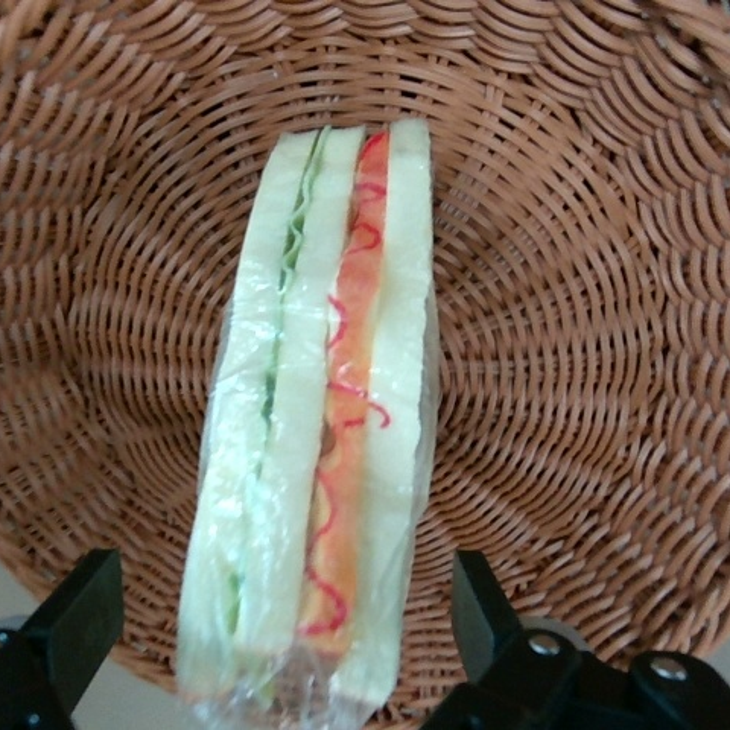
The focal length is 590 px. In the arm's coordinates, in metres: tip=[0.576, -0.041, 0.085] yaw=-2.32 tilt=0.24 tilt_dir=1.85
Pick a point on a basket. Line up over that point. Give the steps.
Basket: at (627, 155)
Going straight down, the gripper lands at: (291, 561)
Error right in the image ≈ 0.094 m
Error up in the image ≈ 0.104 m
Image right, in the arm's axes = (cos(yaw), sin(yaw)) = (cos(-2.32), sin(-2.32)) = (-0.681, -0.732)
Image up, in the arm's axes = (-sin(yaw), cos(yaw)) = (0.732, -0.681)
Move = error right × image right + error up × image up = 0.094 × (-0.681, -0.732) + 0.104 × (0.732, -0.681) = (0.012, -0.140) m
Target = tip + move = (0.576, -0.041) + (0.012, -0.140) = (0.588, -0.181) m
Length of the move = √(0.012² + (-0.140)²) = 0.141 m
Lined up before moving (within 0.02 m)? 0.141 ≥ 0.02, so no
